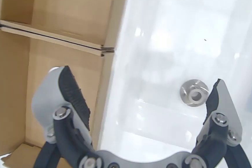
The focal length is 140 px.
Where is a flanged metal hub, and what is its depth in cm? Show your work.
Position in the image: (192, 93)
Opposite edges: (192, 79), (196, 106)
Size in pixels = sqrt((196 - 192)^2 + (106 - 79)^2) = 27 px
Physical size: about 5.4 cm
Depth = focal length * physical size / size in pixels = 140 * 5.4 / 27 = 28.0 cm
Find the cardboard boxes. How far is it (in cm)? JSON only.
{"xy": [14, 3], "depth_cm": 25.8}
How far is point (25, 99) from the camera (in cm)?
33.5
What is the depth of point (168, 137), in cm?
30.9
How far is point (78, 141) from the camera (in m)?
0.068
